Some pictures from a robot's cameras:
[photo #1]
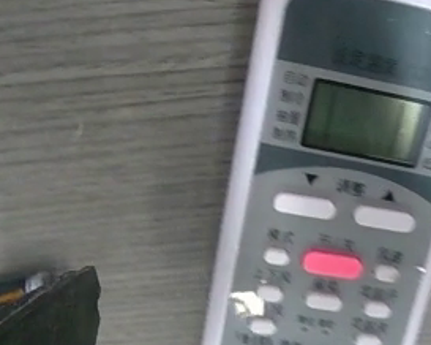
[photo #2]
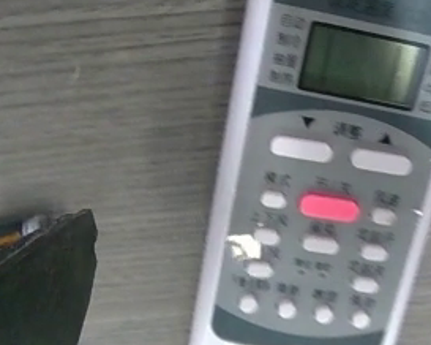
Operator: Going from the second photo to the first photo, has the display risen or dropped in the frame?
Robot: Dropped.
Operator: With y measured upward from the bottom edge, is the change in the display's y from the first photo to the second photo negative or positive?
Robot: Positive.
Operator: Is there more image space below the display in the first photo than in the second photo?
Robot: No.
